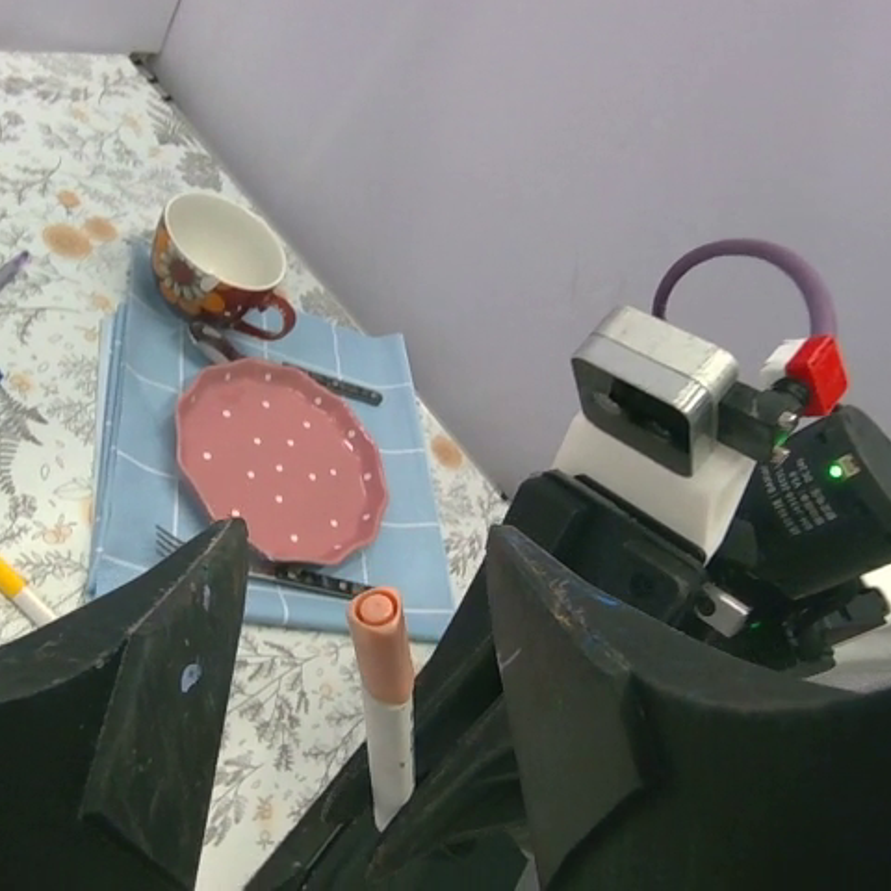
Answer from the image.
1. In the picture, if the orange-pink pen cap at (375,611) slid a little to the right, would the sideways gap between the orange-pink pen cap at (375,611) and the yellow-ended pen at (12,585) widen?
yes
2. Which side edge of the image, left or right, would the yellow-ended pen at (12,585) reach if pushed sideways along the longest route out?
right
